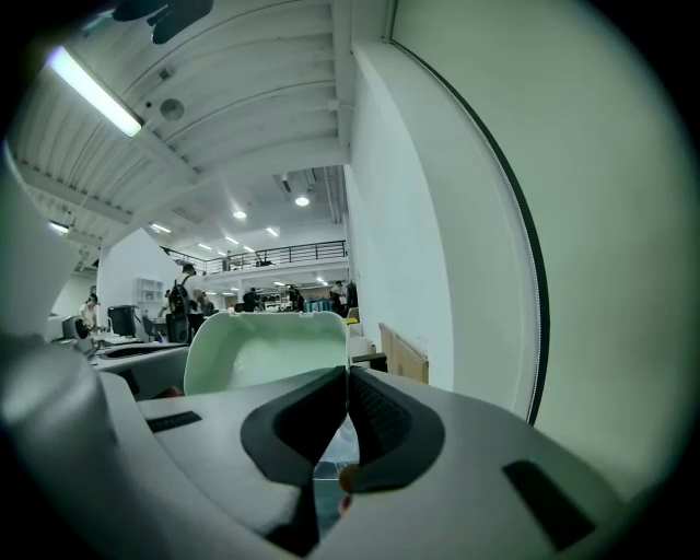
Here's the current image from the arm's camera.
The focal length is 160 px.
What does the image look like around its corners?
Dark, with heavy vignetting
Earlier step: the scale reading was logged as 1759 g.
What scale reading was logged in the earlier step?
1759 g
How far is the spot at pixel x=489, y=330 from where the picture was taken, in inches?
Roughly 8.7 in
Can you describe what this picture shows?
A fisheye view past a grey gripper with black-padded fingers shows a pale green container in front of it, with people, a railed upper level and ceiling lights in a large white indoor space behind.
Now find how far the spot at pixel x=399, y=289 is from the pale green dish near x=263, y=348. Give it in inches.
Roughly 19.2 in
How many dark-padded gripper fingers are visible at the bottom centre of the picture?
Two
